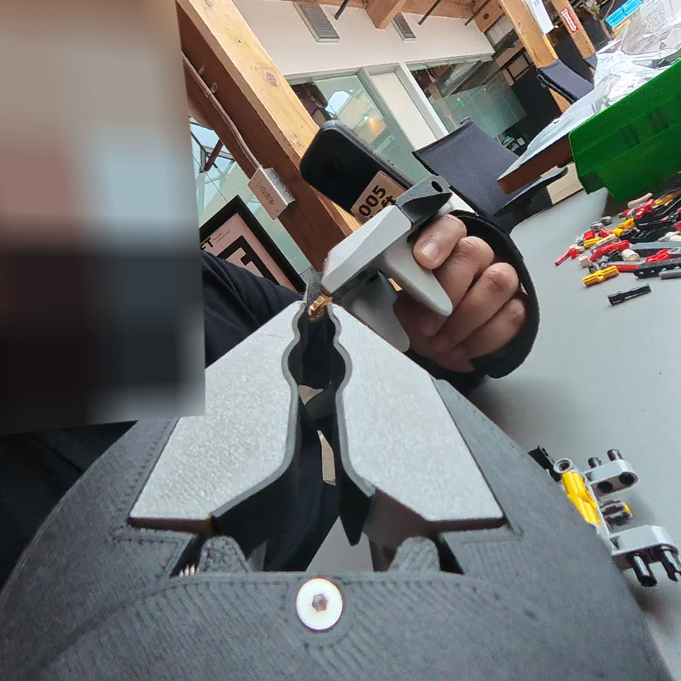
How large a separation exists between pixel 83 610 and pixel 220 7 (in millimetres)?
1290

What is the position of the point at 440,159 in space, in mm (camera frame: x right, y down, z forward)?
(381, -700, 1507)

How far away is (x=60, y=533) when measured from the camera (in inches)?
2.30

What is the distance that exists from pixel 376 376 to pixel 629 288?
29.6 centimetres

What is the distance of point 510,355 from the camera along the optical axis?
0.24 meters

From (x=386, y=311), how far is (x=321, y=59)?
451.7cm

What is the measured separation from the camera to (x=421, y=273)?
0.638 feet

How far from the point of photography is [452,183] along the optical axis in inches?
57.26

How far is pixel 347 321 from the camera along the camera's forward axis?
120mm

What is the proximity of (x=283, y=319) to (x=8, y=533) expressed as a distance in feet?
0.86

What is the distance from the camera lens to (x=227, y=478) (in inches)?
2.72

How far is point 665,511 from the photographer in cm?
15.2

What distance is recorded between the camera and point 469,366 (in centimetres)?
25.6

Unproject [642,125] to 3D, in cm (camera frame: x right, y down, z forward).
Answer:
(31.3, -22.3, 42.0)

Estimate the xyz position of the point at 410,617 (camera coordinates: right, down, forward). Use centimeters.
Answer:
(0.9, 3.6, 4.9)

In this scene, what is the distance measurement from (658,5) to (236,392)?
2.484ft

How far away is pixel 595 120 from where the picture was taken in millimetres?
434
